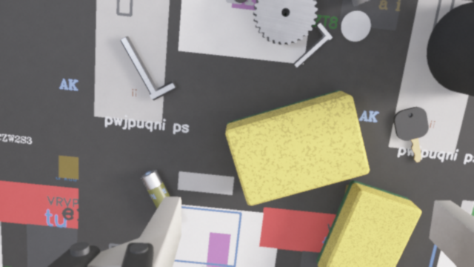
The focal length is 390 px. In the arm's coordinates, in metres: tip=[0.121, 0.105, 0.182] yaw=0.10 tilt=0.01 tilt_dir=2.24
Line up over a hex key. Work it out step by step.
Hex key: pixel (315, 45)
Going straight down, the gripper lands at: (271, 125)
Offset right in the picture ≈ 0.036 m
Offset up in the picture ≈ 0.060 m
Picture right, in the arm's axes = (cos(yaw), sin(yaw)) = (cos(0.10), sin(0.10)) = (0.995, 0.100)
Picture up, in the arm's axes = (-sin(yaw), cos(yaw)) = (-0.100, 0.995)
Move = offset right * picture right + offset up * picture up = 0.036 * (0.995, 0.100) + 0.060 * (-0.100, 0.995) = (0.030, 0.063) m
Goal = tip + move = (0.121, 0.105) + (0.030, 0.063) = (0.151, 0.168) m
Length of the move = sqrt(0.030^2 + 0.063^2) = 0.070 m
Lined up to begin with (within 0.02 m)? 0.070 >= 0.02, so no
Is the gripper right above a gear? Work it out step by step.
Gear: pixel (284, 25)
Going straight down, the gripper lands at: (271, 125)
Offset right in the picture ≈ 0.008 m
Offset up in the picture ≈ 0.074 m
Picture right, in the arm's axes = (cos(yaw), sin(yaw)) = (cos(0.10), sin(0.10)) = (0.995, 0.100)
Picture up, in the arm's axes = (-sin(yaw), cos(yaw)) = (-0.100, 0.995)
Move = offset right * picture right + offset up * picture up = 0.008 * (0.995, 0.100) + 0.074 * (-0.100, 0.995) = (0.001, 0.074) m
Goal = tip + move = (0.121, 0.105) + (0.001, 0.074) = (0.122, 0.179) m
Length of the move = sqrt(0.001^2 + 0.074^2) = 0.074 m
Lined up (within 0.02 m)? 0.074 >= 0.02, so no
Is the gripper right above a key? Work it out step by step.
Key: pixel (412, 127)
Going straight down, the gripper lands at: (271, 125)
Offset right in the picture ≈ 0.121 m
Offset up in the picture ≈ -0.006 m
Picture right, in the arm's axes = (cos(yaw), sin(yaw)) = (cos(0.10), sin(0.10)) = (0.995, 0.100)
Picture up, in the arm's axes = (-sin(yaw), cos(yaw)) = (-0.100, 0.995)
Move = offset right * picture right + offset up * picture up = 0.121 * (0.995, 0.100) + (-0.006) * (-0.100, 0.995) = (0.121, 0.006) m
Goal = tip + move = (0.121, 0.105) + (0.121, 0.006) = (0.242, 0.111) m
Length of the move = sqrt(0.121^2 + 0.006^2) = 0.121 m
Lined up (within 0.02 m)? 0.121 >= 0.02, so no
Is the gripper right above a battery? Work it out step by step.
Battery: pixel (155, 187)
Going straight down, the gripper lands at: (271, 125)
Offset right in the picture ≈ -0.094 m
Offset up in the picture ≈ -0.058 m
Picture right, in the arm's axes = (cos(yaw), sin(yaw)) = (cos(0.10), sin(0.10)) = (0.995, 0.100)
Picture up, in the arm's axes = (-sin(yaw), cos(yaw)) = (-0.100, 0.995)
Move = offset right * picture right + offset up * picture up = -0.094 * (0.995, 0.100) + (-0.058) * (-0.100, 0.995) = (-0.088, -0.067) m
Goal = tip + move = (0.121, 0.105) + (-0.088, -0.067) = (0.033, 0.038) m
Length of the move = sqrt((-0.088)^2 + (-0.067)^2) = 0.111 m
Lined up (within 0.02 m)? 0.111 >= 0.02, so no
